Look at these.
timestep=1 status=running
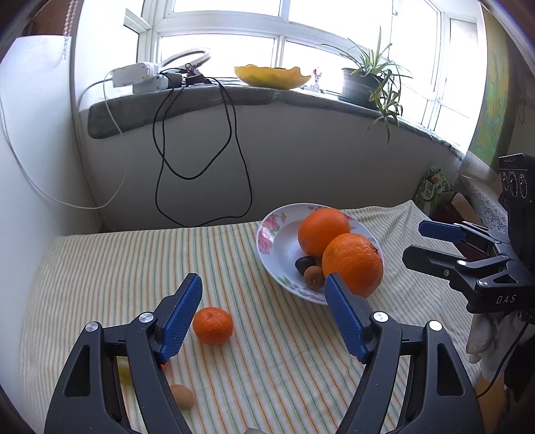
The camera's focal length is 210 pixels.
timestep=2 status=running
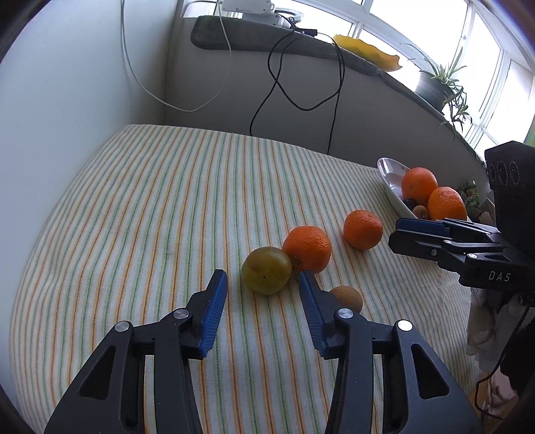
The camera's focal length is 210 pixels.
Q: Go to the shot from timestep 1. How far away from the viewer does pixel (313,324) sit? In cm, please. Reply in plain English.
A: Approximately 21 cm.
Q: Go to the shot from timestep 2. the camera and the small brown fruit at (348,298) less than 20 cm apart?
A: yes
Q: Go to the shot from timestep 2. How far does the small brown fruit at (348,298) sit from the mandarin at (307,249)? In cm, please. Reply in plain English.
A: About 5 cm.
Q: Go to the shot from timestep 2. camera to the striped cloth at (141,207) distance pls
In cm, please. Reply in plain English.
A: I'd say 15 cm.
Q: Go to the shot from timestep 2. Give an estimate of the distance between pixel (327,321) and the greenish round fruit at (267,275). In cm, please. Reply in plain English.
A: It comes to 6 cm.
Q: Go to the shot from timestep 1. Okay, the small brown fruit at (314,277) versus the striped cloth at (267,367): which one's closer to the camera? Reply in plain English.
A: Should be the striped cloth.
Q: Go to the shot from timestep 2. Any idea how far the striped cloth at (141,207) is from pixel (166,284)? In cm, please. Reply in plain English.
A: Estimated: 8 cm.
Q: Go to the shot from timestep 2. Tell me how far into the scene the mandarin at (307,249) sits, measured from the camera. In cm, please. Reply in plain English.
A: Somewhere near 14 cm.
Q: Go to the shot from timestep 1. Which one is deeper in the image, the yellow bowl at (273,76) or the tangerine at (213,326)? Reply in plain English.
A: Looks like the yellow bowl.
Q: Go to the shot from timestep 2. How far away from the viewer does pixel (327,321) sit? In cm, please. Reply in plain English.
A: Around 7 cm.
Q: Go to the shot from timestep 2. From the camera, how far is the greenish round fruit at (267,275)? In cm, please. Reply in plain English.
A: That's 13 cm.
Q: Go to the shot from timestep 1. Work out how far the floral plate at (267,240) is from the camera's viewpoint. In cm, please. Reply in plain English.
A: Somewhere near 27 cm.
